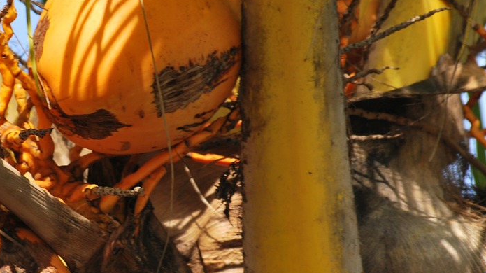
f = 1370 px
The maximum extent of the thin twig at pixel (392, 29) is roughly 0.1 m.
